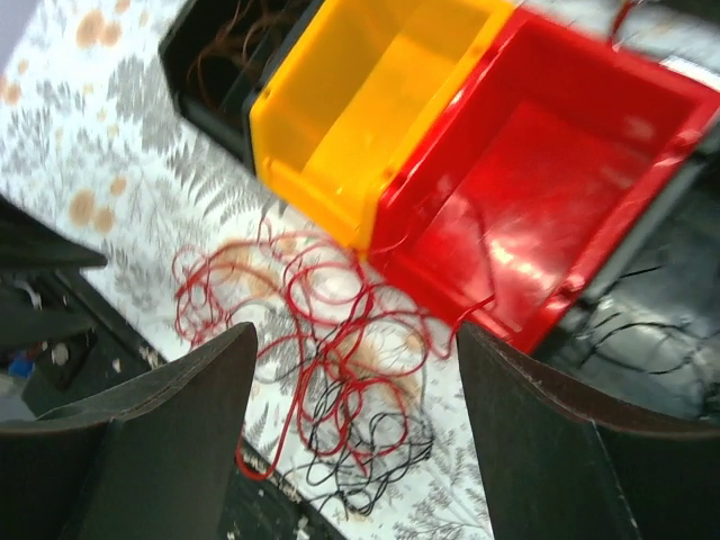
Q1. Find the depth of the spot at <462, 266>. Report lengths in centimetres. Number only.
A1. 31.9

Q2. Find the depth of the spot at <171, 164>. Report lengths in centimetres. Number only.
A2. 44.0

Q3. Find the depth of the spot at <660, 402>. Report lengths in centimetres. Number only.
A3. 26.5

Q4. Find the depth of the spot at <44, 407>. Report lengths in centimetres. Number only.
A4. 46.0

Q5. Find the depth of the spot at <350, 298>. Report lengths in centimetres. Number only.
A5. 34.9

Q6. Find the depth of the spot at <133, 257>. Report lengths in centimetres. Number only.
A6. 44.1

